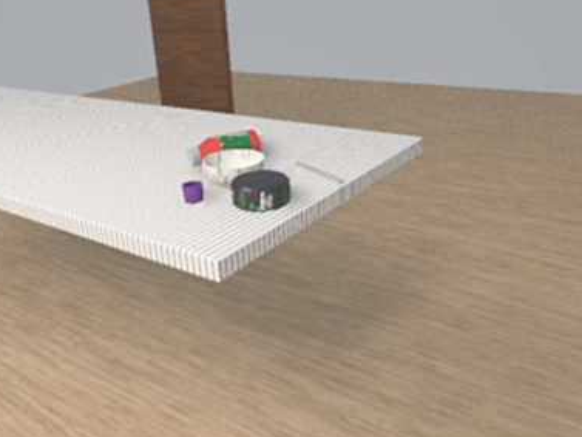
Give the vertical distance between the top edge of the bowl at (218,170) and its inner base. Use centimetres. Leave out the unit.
3.8
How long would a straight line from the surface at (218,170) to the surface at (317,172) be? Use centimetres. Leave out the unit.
16.5
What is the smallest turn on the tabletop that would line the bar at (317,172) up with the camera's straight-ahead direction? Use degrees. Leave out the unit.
32
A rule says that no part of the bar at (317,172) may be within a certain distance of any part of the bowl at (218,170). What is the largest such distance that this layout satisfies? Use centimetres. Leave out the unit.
7.8
